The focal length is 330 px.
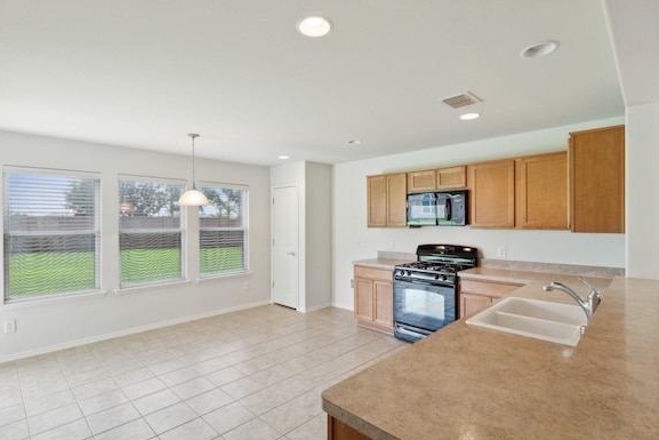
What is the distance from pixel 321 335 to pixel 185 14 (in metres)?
3.79

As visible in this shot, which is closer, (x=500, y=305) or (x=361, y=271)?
(x=500, y=305)

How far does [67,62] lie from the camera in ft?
6.66

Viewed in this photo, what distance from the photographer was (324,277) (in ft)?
18.9

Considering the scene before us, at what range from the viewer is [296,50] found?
194cm

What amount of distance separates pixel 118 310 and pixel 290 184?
310 centimetres

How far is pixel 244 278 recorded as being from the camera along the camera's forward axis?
569 centimetres

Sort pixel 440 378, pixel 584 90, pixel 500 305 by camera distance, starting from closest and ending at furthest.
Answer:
pixel 440 378 < pixel 500 305 < pixel 584 90

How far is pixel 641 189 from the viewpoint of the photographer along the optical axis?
8.03 ft

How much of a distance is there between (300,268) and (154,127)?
120 inches

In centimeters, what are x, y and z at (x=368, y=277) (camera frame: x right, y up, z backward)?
(54, -81, -469)

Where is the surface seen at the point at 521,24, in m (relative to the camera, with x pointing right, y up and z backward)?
(0.97, 0.99, -1.70)

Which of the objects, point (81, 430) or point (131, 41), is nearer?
point (131, 41)

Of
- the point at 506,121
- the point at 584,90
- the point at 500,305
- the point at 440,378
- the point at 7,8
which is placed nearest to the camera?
the point at 440,378

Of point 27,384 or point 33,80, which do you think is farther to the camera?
point 27,384

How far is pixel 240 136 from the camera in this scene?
3832 mm

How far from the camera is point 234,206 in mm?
5648

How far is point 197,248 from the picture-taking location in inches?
200

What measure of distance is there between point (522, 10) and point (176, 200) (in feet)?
15.3

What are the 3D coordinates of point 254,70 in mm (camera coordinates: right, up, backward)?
(-499, 985, -2174)

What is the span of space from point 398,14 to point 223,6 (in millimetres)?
832

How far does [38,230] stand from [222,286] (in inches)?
98.0

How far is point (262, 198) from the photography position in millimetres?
5966
